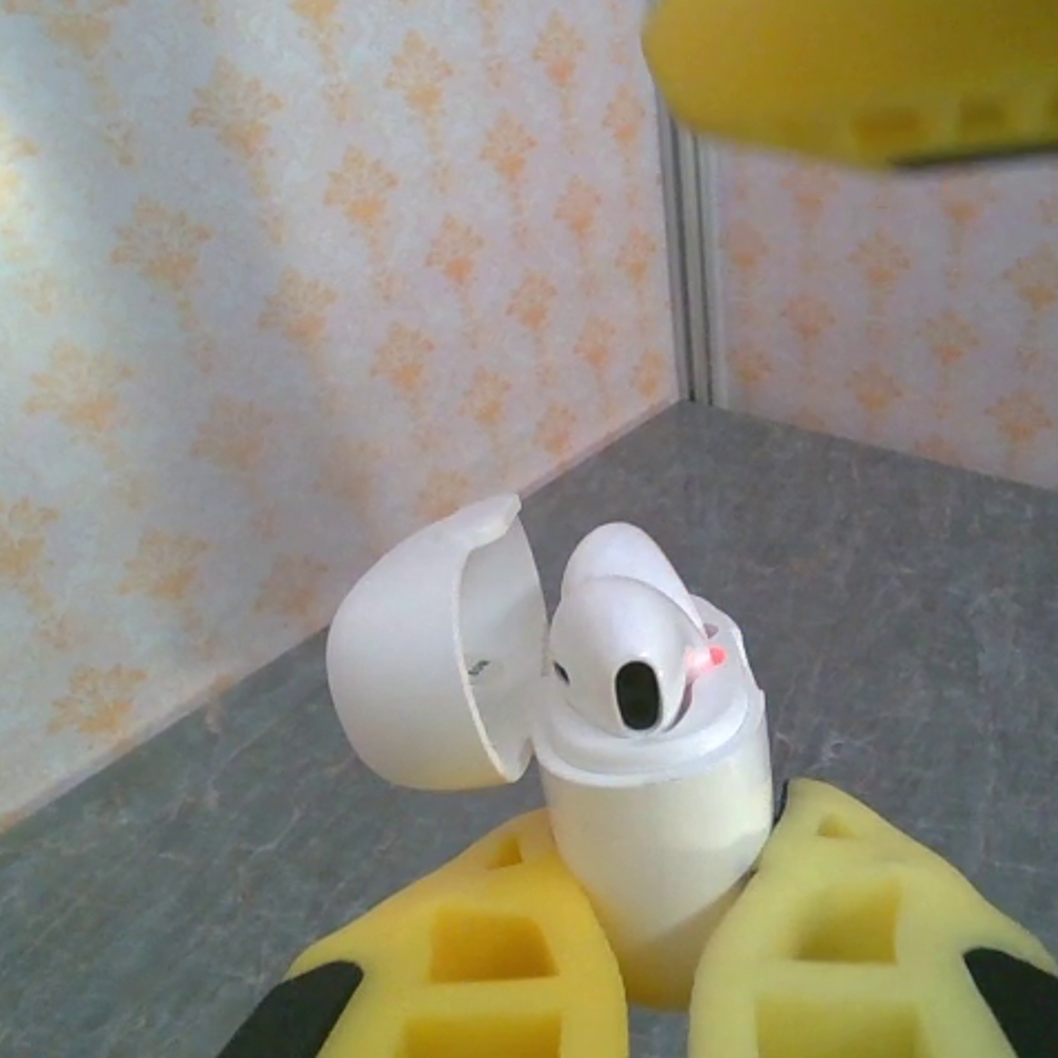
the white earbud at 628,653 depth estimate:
7.0 centimeters
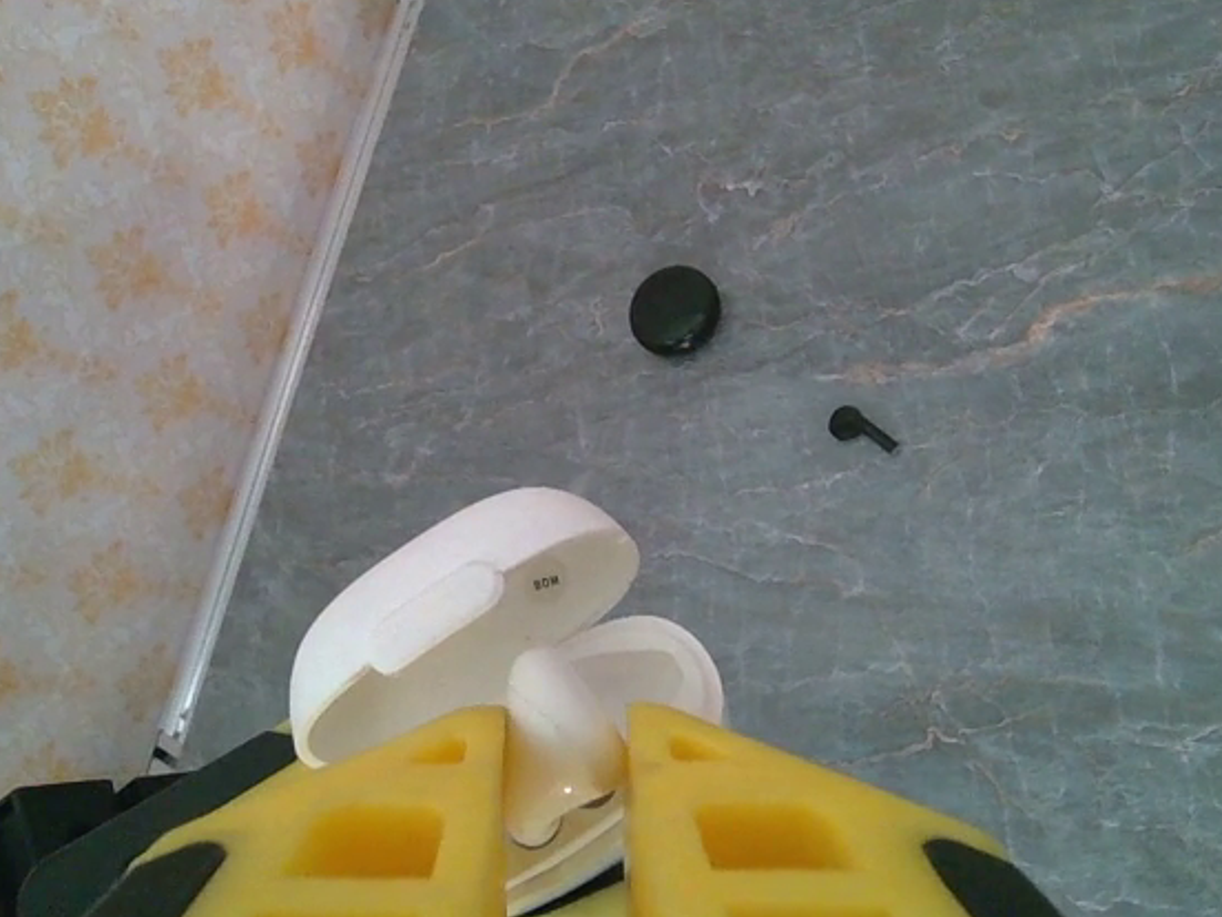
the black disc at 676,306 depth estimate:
45.1 centimeters
